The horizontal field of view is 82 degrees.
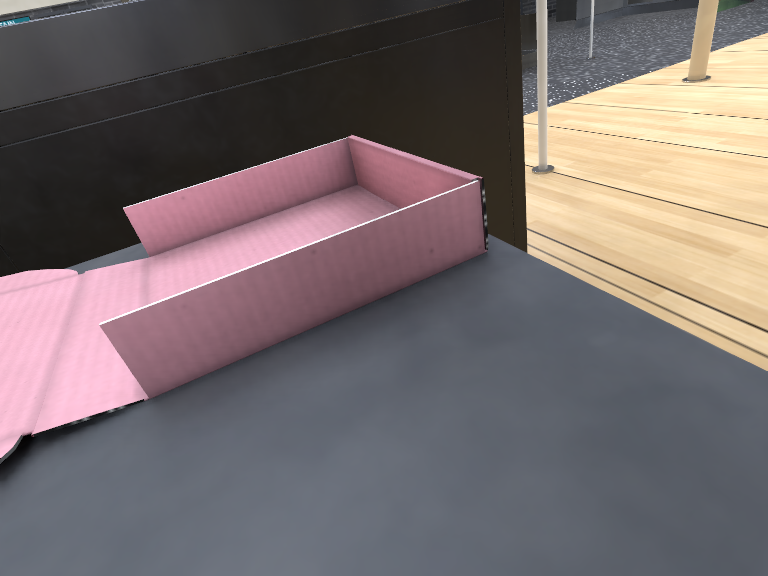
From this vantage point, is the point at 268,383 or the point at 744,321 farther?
the point at 744,321

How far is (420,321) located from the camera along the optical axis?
0.230 metres

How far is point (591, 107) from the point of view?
3681mm

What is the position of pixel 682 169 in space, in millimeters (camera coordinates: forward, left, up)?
(2316, -1574, 625)

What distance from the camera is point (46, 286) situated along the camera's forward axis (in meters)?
0.347

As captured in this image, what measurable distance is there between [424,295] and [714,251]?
186.9 centimetres

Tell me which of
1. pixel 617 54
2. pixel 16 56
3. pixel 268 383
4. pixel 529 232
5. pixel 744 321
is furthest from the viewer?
pixel 617 54

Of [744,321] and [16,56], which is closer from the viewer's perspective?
[16,56]

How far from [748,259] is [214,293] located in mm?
1951

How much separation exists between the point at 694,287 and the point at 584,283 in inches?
62.88

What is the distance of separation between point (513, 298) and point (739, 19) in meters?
8.222

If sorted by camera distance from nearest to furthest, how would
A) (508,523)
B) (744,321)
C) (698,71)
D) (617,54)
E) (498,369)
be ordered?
1. (508,523)
2. (498,369)
3. (744,321)
4. (698,71)
5. (617,54)

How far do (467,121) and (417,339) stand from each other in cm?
77.8

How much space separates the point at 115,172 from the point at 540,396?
0.715 meters

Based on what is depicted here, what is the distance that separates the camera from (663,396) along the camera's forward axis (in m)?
0.162

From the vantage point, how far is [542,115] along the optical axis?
8.207 feet

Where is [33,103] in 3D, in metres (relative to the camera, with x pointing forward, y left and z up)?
(0.595, 0.475, 0.250)

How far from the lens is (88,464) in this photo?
0.626ft

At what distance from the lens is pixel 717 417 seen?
0.496 feet

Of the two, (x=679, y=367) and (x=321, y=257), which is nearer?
(x=679, y=367)

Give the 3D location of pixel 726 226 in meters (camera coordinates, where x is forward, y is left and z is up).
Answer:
(1.782, -1.390, 0.250)

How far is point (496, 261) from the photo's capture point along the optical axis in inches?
10.47

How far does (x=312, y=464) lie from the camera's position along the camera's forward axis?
168 millimetres
